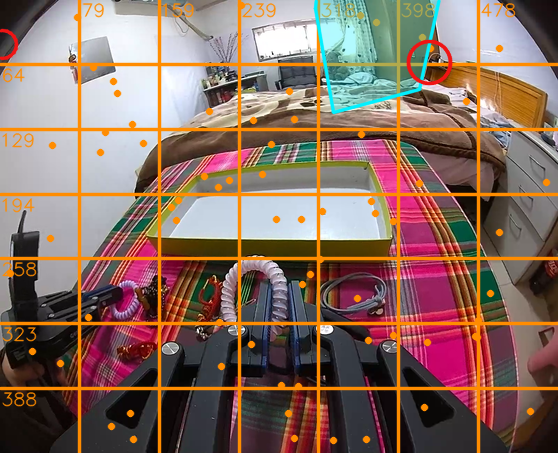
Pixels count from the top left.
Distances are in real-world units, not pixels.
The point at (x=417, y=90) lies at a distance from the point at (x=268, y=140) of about 1.057 meters.
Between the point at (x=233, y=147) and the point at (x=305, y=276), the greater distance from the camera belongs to the point at (x=233, y=147).
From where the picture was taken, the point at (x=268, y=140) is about 0.726 meters away.
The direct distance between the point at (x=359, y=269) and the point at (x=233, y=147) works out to 0.704 meters.
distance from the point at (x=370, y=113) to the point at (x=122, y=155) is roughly 1.659 meters
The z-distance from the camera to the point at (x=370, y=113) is 0.750 meters.
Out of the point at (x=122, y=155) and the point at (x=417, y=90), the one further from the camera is the point at (x=122, y=155).
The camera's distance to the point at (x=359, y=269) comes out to 0.190 meters.
